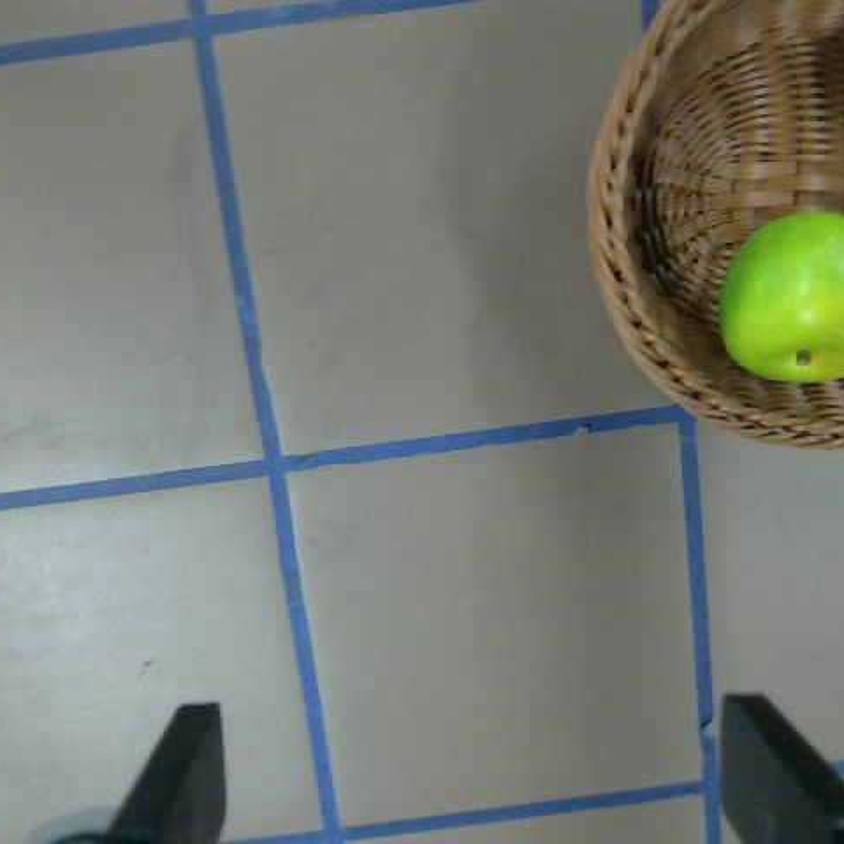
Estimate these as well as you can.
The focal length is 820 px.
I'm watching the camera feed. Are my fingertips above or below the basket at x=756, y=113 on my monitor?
below
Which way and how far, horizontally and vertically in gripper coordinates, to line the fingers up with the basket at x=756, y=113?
17.0 cm to the right, 18.8 cm up
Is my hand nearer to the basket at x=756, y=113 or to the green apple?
the green apple
